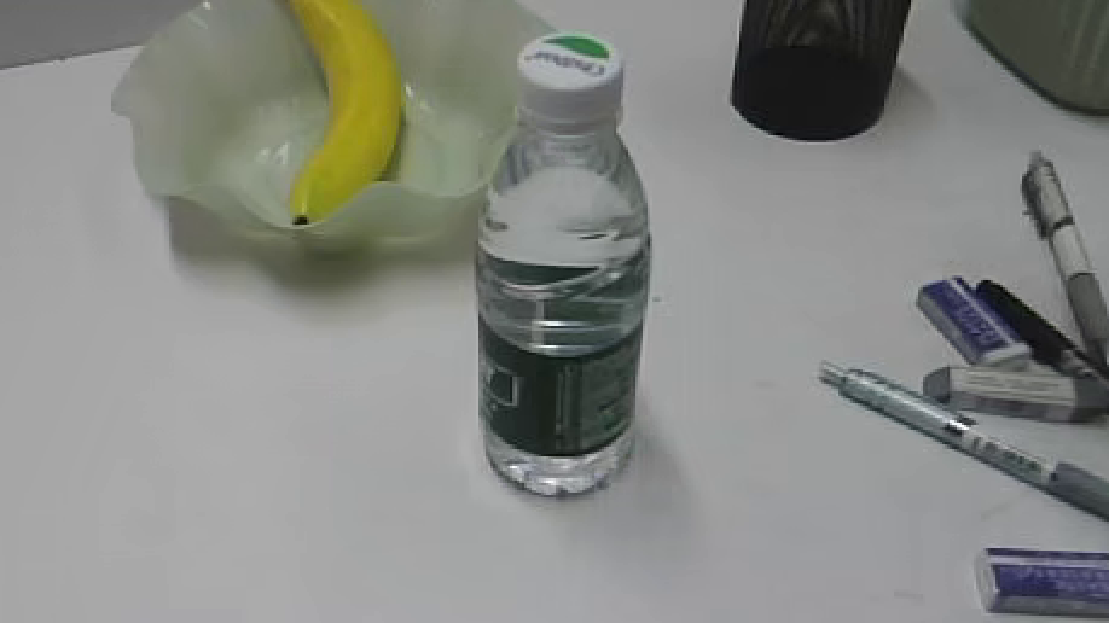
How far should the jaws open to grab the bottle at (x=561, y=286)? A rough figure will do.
6cm.

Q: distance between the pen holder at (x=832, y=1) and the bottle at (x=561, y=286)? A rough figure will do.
27cm.

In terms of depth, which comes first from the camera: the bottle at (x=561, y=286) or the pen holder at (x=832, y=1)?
The bottle.

